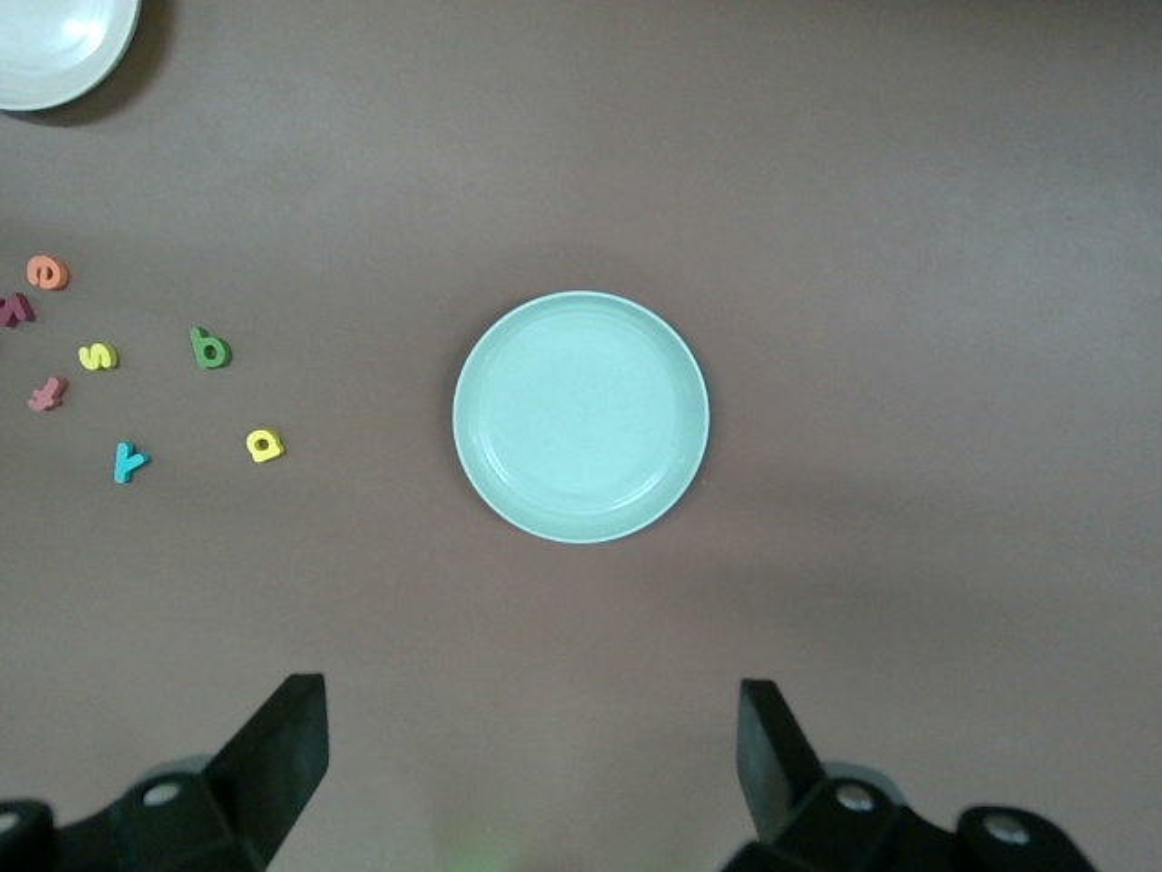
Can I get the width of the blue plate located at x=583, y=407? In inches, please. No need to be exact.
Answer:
8 inches
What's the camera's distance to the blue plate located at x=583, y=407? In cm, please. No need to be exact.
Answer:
57 centimetres
